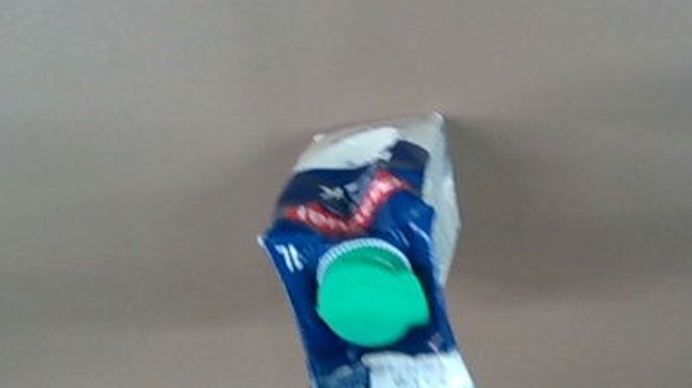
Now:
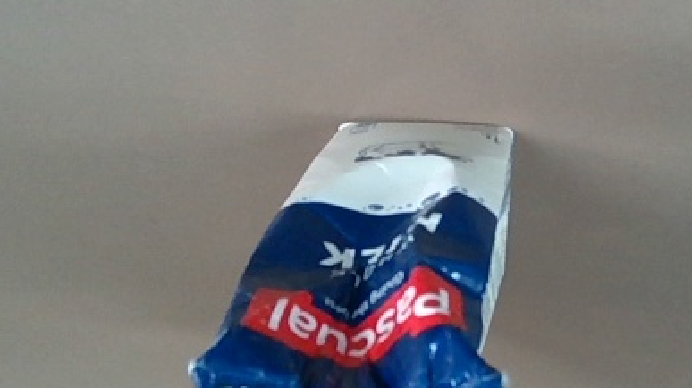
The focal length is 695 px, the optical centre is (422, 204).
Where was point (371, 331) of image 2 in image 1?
[358, 214]
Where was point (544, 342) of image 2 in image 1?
[499, 273]
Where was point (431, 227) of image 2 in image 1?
[387, 159]
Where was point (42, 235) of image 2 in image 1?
[98, 267]
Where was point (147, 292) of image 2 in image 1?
[187, 297]
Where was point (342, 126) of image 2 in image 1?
[314, 137]
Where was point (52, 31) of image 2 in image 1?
[89, 106]
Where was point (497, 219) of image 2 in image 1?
[430, 152]
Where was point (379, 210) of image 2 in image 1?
[352, 165]
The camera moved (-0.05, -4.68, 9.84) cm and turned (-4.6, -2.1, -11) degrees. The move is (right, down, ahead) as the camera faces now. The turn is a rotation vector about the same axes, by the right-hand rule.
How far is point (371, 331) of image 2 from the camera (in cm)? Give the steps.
Same point in image 1: (358, 214)
Lens distortion: small
Without the rotation = (358, 214) rotated by (4.6, 2.1, 11) degrees = (388, 149)
Disparity in y = 149 - 331 = -182 px
Pixels from centre = 149 - 204 = -55 px
Depth = (focal length * move down - pixels from centre * move ahead) / disparity = (695 * (-4.68) - (-55) * 9.84) / (-182) = (-3252.6 - (-541.2)) / (-182) = -2711.4 / (-182) = 14.9 cm
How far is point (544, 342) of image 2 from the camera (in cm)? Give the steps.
Same point in image 1: (499, 273)
Lens distortion: small
Without the rotation = (499, 273) rotated by (4.6, 2.1, 11) degrees = (515, 233)
Disparity in y = 233 - 342 = -109 px
Pixels from centre = 233 - 204 = 29 px
Depth = (focal length * move down - pixels from centre * move ahead) / disparity = (695 * (-4.68) - 29 * 9.84) / (-109) = (-3252.6 - 285.36) / (-109) = -3537.96 / (-109) = 32.5 cm
